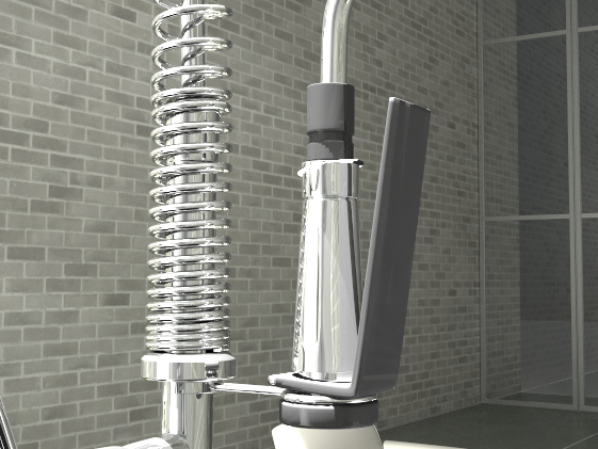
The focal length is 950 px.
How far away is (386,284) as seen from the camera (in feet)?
1.06

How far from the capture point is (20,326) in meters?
5.12

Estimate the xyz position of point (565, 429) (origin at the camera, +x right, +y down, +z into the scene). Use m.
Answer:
(2.41, 1.85, 8.53)

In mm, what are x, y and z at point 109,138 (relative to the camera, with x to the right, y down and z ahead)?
(-1137, -519, 5697)

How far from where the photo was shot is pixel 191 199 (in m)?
0.37

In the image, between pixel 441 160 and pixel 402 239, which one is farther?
pixel 441 160

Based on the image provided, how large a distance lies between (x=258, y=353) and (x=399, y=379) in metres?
2.25

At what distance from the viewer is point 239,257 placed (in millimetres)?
6741

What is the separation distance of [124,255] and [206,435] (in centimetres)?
551

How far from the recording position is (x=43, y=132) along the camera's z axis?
5.27 m

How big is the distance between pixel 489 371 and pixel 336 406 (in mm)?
10255

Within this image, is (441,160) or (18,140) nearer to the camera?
(18,140)

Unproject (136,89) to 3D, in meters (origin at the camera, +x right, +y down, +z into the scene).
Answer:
(-1.01, -0.84, 5.90)

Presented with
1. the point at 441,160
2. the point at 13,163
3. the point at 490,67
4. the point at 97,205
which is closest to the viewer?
the point at 13,163

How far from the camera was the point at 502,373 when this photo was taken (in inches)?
401

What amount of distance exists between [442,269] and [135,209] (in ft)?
14.7

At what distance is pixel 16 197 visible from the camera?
511cm

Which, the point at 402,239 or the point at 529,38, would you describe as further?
the point at 529,38

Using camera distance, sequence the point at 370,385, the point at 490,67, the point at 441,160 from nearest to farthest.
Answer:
1. the point at 370,385
2. the point at 441,160
3. the point at 490,67

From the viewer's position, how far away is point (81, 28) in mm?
5527

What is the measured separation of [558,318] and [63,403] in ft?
19.8

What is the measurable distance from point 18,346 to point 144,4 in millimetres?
2274

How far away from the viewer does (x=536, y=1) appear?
1016 centimetres
